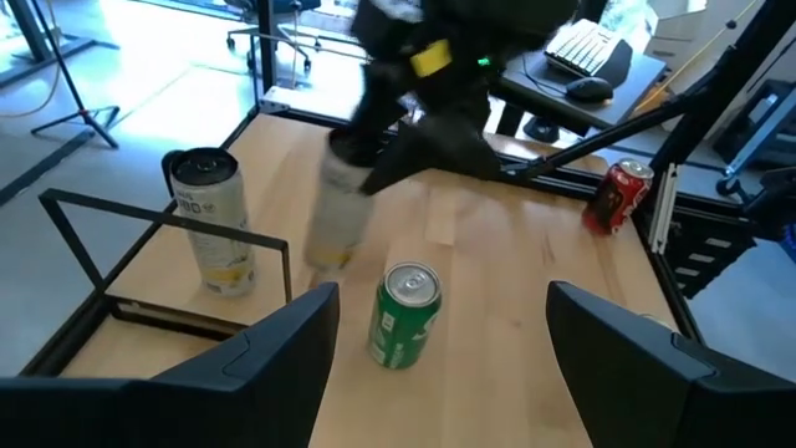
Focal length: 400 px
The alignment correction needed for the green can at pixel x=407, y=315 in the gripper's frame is 1 cm left and 15 cm down.
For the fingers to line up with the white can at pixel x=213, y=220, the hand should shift 17 cm left.
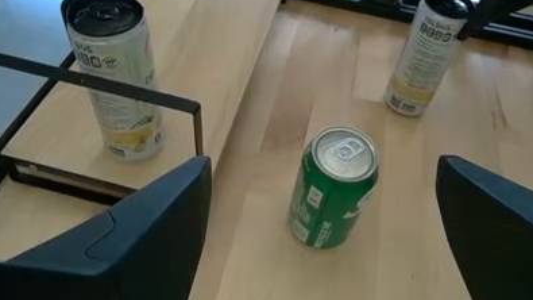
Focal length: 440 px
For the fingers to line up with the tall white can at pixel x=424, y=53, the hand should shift 15 cm right.
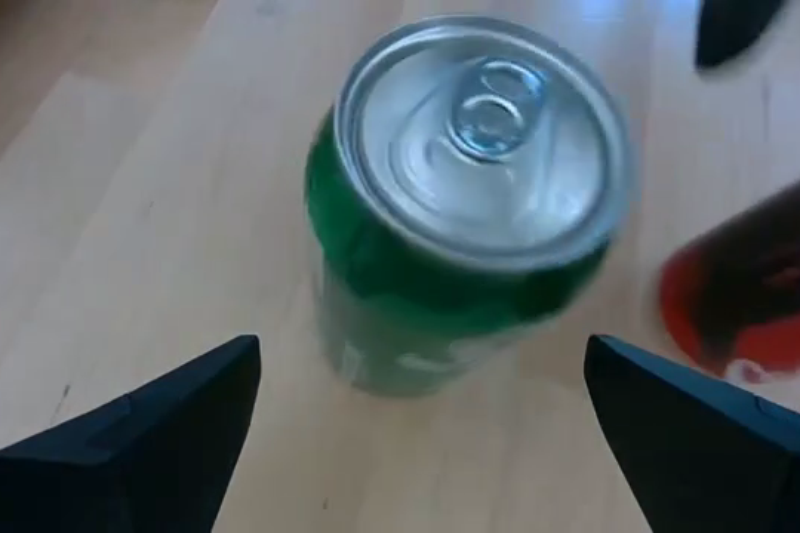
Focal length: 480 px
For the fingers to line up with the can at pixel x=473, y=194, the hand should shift 1 cm right.
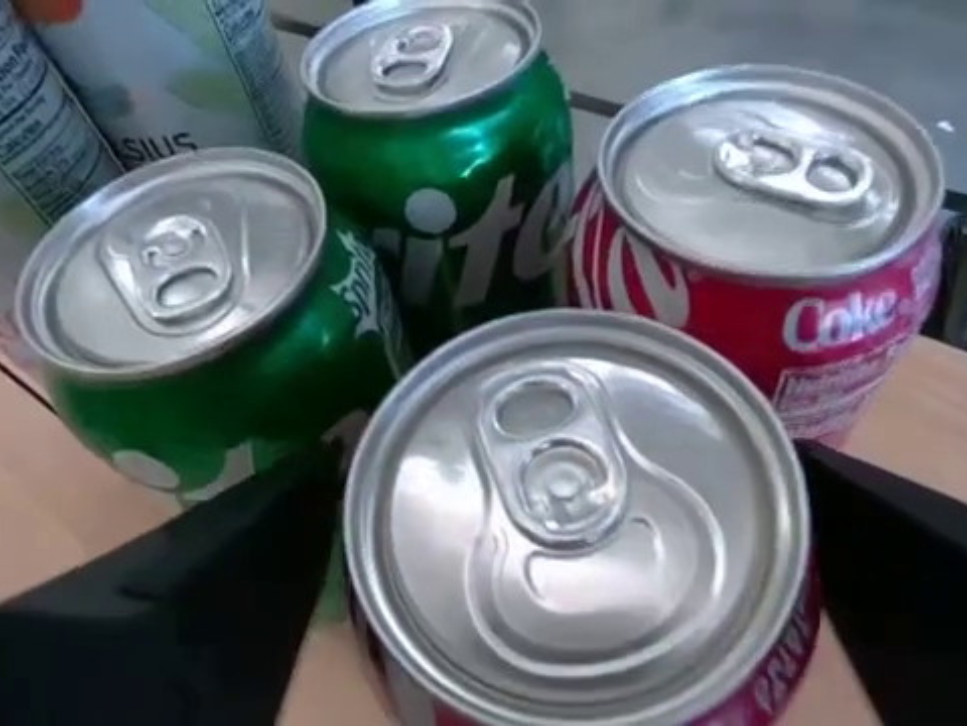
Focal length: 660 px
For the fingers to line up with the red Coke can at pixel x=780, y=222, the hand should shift 3 cm right.
